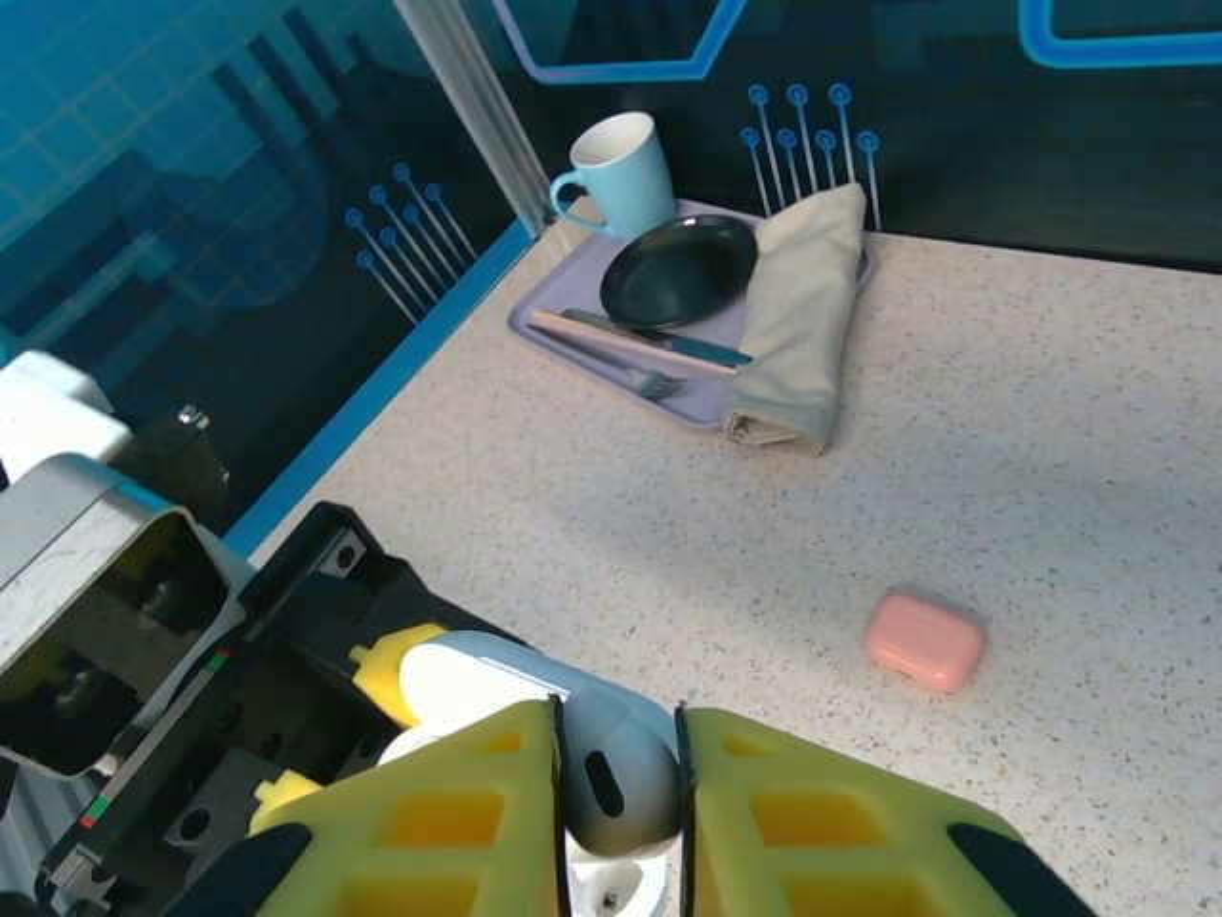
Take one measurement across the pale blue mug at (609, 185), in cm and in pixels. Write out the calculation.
Actual size ≈ 11.1 cm
Opposite edges: (592, 126), (625, 240)
Size in pixels = √((625 − 592)² + (240 − 126)²) = 119 px
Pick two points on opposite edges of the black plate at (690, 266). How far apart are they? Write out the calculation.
Actual size ≈ 14.8 cm
Opposite edges: (600, 287), (757, 256)
Size in pixels = √((757 − 600)² + (287 − 256)²) = 160 px
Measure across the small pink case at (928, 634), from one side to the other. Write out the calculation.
Actual size ≈ 4.2 cm
Opposite edges: (908, 675), (941, 608)
Size in pixels = √((941 − 908)² + (675 − 608)²) = 75 px
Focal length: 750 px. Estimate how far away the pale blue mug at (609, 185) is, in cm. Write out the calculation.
Depth = focal length × actual size / size in pixels = 750 × 11.1 / 119 = 70.0 cm
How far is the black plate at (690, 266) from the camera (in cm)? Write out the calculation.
Depth = focal length × actual size / size in pixels = 750 × 14.8 / 160 = 69.4 cm
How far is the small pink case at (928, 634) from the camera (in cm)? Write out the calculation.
Depth = focal length × actual size / size in pixels = 750 × 4.2 / 75 = 42.0 cm
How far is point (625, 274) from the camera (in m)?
0.714
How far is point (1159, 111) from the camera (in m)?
0.451
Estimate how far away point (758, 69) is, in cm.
59.6
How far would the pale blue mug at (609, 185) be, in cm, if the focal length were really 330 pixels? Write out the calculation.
Depth = focal length × actual size / size in pixels = 330 × 11.1 / 119 = 30.8 cm
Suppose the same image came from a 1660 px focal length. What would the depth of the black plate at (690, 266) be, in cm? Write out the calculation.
Depth = focal length × actual size / size in pixels = 1660 × 14.8 / 160 = 153.6 cm
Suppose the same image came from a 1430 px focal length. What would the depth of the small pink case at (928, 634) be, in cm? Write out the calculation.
Depth = focal length × actual size / size in pixels = 1430 × 4.2 / 75 = 80.1 cm
